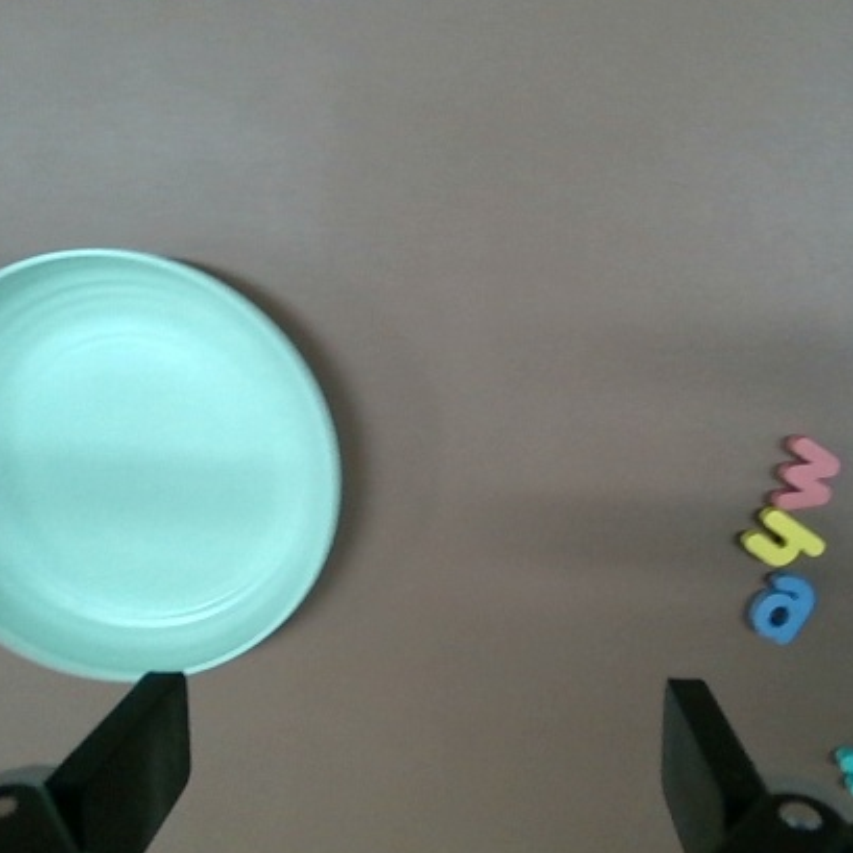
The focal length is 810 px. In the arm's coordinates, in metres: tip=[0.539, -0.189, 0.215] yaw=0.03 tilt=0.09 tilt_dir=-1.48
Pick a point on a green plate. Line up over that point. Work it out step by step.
Green plate: pixel (117, 466)
Where the gripper would land: (453, 462)
Offset right in the image: about -0.159 m
Offset up in the image: about 0.003 m
Image right, in the arm's axes = (cos(yaw), sin(yaw)) = (cos(0.03), sin(0.03)) = (1.000, 0.030)
Image up, in the arm's axes = (-sin(yaw), cos(yaw)) = (-0.030, 1.000)
Move = offset right * image right + offset up * image up = -0.159 * (1.000, 0.030) + 0.003 * (-0.030, 1.000) = (-0.159, -0.002) m
Goal = tip + move = (0.539, -0.189) + (-0.159, -0.002) = (0.380, -0.191) m
Length of the move = sqrt((-0.159)^2 + (-0.002)^2) = 0.159 m
Lined up already (within 0.02 m)? 0.159 >= 0.02, so no
